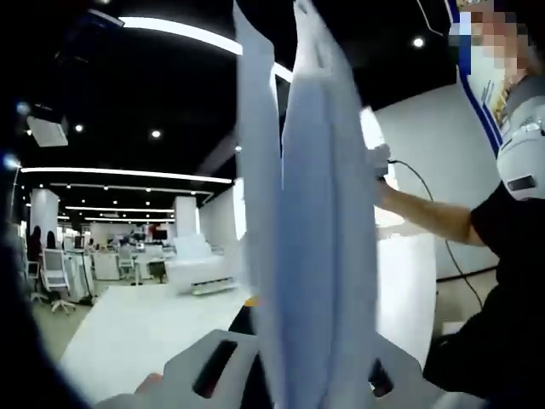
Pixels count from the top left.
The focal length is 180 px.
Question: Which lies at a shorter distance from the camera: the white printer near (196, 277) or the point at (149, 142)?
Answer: white printer near (196, 277)

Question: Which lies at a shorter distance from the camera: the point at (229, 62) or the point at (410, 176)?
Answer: point at (229, 62)

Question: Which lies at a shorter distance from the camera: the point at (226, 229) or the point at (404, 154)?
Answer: point at (404, 154)

